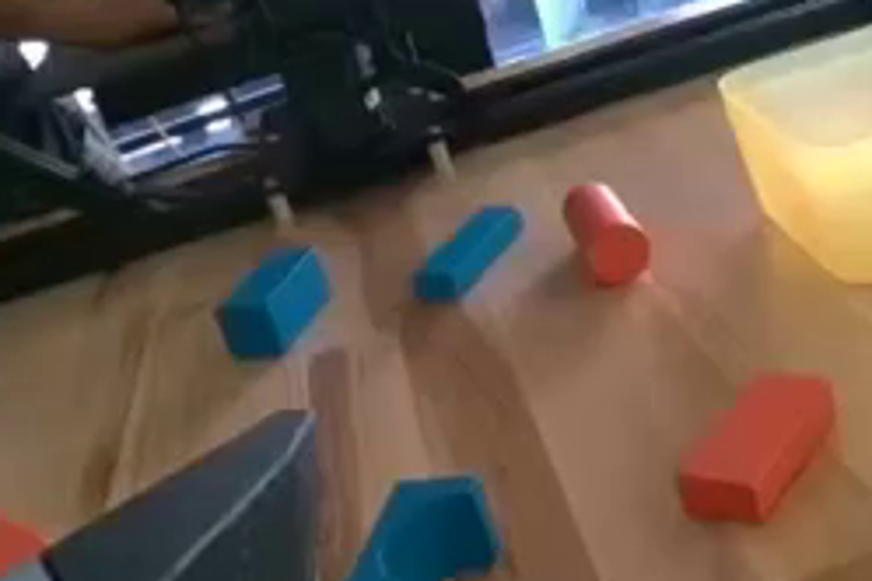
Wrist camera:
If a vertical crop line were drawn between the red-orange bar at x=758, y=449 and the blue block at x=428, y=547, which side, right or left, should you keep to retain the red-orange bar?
right
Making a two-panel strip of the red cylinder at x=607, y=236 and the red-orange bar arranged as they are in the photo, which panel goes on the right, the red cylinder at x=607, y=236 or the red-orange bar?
the red-orange bar
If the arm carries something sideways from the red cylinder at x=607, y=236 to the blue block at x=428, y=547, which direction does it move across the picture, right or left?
left
